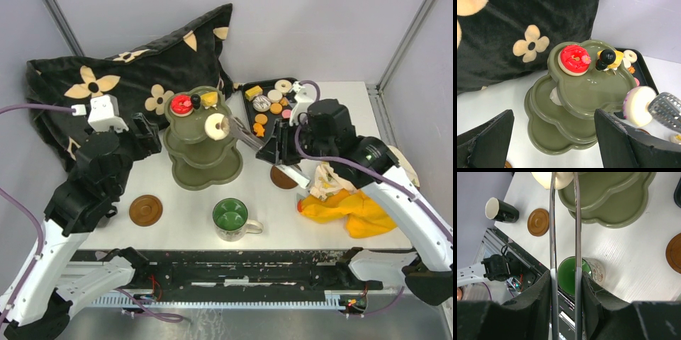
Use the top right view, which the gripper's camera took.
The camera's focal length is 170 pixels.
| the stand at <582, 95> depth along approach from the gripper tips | 12.0 cm. |
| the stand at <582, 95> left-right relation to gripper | Right. |
